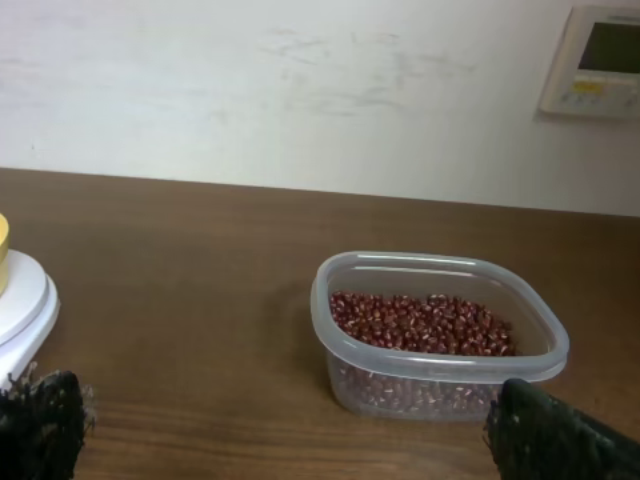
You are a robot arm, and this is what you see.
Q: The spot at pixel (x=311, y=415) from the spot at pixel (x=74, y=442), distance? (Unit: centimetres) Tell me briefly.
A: Estimated: 22.6 cm.
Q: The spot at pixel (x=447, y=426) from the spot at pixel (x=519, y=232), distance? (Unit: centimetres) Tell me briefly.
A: Estimated: 36.2 cm.
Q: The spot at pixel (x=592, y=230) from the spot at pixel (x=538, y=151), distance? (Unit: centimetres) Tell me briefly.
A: Estimated: 13.3 cm.
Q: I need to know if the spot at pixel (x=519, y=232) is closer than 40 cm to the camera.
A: No.
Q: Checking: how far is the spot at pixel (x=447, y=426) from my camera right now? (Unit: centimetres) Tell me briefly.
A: Approximately 30.1 cm.
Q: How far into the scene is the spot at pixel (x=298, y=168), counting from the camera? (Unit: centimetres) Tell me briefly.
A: Roughly 61.6 cm from the viewpoint.
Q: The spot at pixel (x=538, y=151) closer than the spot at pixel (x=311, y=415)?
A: No.
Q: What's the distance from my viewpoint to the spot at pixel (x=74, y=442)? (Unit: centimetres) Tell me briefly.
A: Roughly 8.8 cm.
